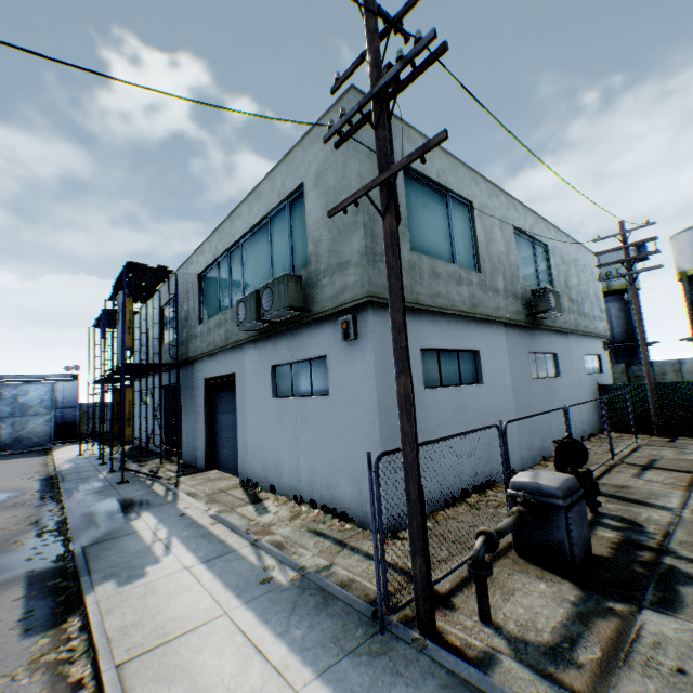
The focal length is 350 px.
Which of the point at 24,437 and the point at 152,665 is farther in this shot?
the point at 24,437

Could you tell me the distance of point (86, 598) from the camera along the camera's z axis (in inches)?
223

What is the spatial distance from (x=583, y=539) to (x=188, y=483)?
12245 mm

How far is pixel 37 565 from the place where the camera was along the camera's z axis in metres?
7.39

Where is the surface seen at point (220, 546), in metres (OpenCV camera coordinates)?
(-2.64, 4.18, 7.25)

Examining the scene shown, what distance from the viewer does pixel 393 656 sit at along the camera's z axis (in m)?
3.97

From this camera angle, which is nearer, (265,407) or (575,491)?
(575,491)

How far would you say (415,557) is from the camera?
14.6 feet

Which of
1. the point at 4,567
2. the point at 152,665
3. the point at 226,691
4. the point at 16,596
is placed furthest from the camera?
the point at 4,567

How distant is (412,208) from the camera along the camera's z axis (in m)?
9.29

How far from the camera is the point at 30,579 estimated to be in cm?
679

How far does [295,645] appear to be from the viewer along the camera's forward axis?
4250 millimetres

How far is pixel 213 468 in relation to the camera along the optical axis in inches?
596

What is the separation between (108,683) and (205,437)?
11.9m

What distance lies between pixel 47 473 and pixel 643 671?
23633mm

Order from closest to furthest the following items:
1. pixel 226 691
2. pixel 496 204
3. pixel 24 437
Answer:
pixel 226 691 < pixel 496 204 < pixel 24 437

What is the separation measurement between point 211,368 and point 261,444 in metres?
5.14

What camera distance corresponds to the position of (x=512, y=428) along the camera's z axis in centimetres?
1120

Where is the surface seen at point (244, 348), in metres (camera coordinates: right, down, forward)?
(-3.66, 0.06, 12.38)

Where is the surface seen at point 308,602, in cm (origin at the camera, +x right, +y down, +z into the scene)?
(-57, 377, 510)

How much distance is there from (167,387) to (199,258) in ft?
29.9

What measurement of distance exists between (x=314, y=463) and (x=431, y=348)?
169 inches

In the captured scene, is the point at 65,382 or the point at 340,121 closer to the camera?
the point at 340,121
